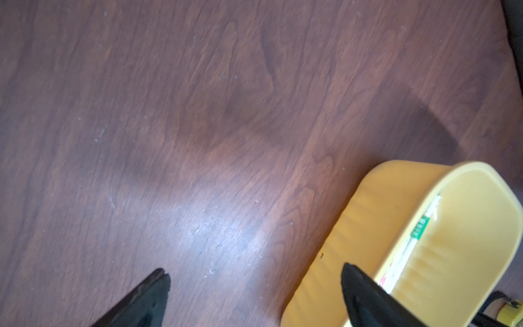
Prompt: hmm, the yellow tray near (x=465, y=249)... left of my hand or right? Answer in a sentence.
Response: Relative to the gripper, the yellow tray near (x=465, y=249) is on the right.

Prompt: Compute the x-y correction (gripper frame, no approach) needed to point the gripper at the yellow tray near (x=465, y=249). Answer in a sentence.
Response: To line the gripper up with the yellow tray near (x=465, y=249) in its own frame, it should move 224 mm right and 76 mm down.

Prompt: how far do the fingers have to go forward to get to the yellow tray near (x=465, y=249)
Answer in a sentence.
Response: The gripper's remaining advance to be level with the yellow tray near (x=465, y=249) is 75 mm.

